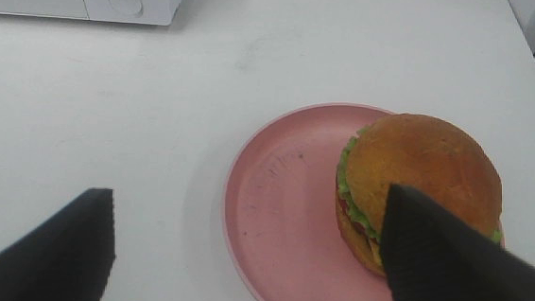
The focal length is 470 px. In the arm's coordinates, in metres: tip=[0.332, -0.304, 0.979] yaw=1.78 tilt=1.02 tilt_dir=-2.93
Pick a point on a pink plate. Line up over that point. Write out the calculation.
Pink plate: at (276, 211)
Going straight down, the gripper lands: below the image
Offset right in the image ≈ 0.031 m
Offset up in the image ≈ 0.117 m
Image right, in the arm's axes = (cos(yaw), sin(yaw)) = (cos(1.78), sin(1.78)) = (-0.208, 0.978)
Image up, in the arm's axes = (-sin(yaw), cos(yaw)) = (-0.978, -0.208)
Move = offset right × image right + offset up × image up = 0.031 × (-0.208, 0.978) + 0.117 × (-0.978, -0.208) = (-0.121, 0.006) m
Goal = tip + move = (0.332, -0.304) + (-0.121, 0.006) = (0.211, -0.298) m
Length of the move = √((-0.121)² + 0.006²) = 0.121 m
Lined up before moving (within 0.02 m)? 0.121 ≥ 0.02, so no
